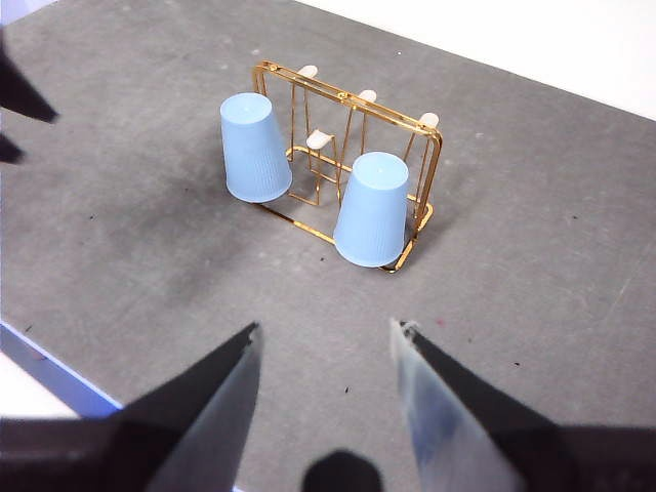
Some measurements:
**Compare the depth of the spot at pixel (511, 444) and the grey table at (124, 236); which is closer to the camera?**
The spot at pixel (511, 444).

**If I'm looking through this camera, how far away is the spot at pixel (298, 226)? Answer in centimetres. A rough figure will do.**
~59 centimeters.

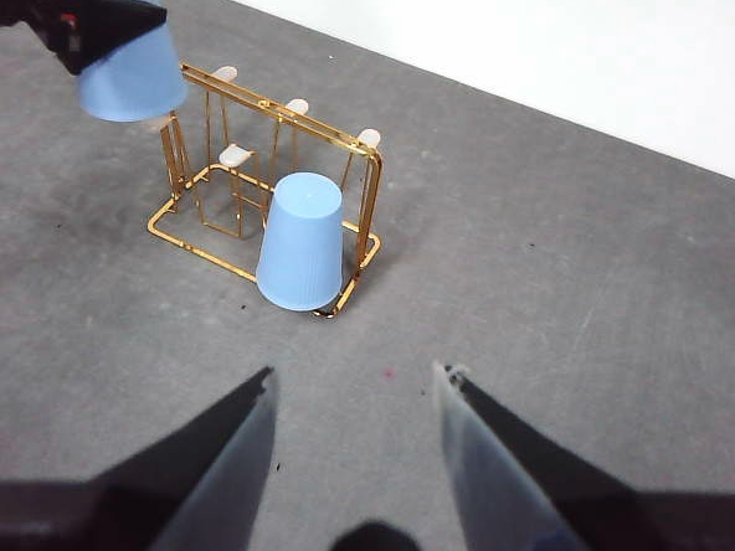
**Compare the depth of the spot at pixel (389, 11) and the spot at pixel (518, 546); which is closer to the camera?**
The spot at pixel (518, 546).

**If I'm looking through this camera, how far away is the spot at pixel (298, 228)? Answer in centimetres. A rough figure will do.**
~45 centimeters.

